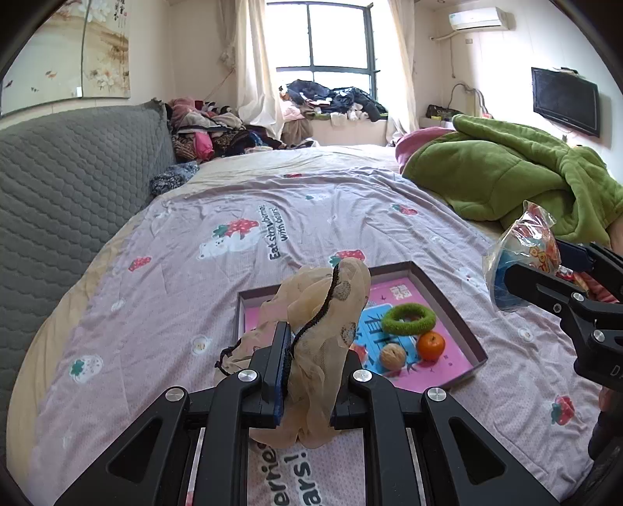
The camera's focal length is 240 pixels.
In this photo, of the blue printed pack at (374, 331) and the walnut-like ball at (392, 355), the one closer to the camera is the walnut-like ball.
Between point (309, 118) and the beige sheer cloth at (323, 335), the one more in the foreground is the beige sheer cloth at (323, 335).
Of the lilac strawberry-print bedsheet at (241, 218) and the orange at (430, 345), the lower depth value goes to the orange.
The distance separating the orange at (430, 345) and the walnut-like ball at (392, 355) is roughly 2.0 in.
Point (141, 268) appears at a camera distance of 18.4 in.
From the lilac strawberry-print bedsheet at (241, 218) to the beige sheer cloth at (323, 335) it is 23.1 in.
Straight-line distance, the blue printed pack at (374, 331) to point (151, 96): 90.1 in.
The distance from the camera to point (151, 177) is 40.8 in.
